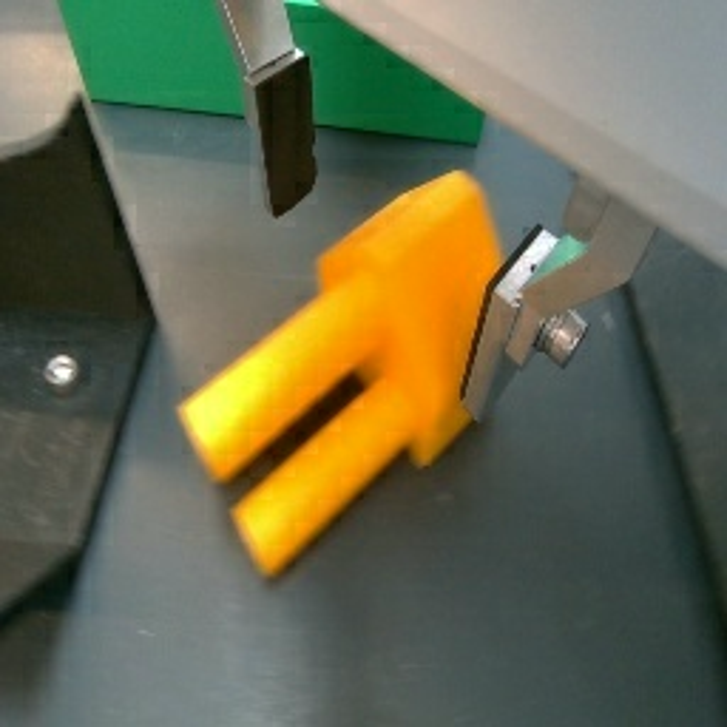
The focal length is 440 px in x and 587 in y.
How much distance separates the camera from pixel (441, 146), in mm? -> 255 millimeters.
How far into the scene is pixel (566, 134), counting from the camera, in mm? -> 63 millimeters.
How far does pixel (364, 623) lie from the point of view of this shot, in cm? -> 13.8 centimeters.
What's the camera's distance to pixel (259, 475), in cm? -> 15.7 centimeters.
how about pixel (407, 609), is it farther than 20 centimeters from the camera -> Nope.
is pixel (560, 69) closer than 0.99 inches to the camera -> Nope.
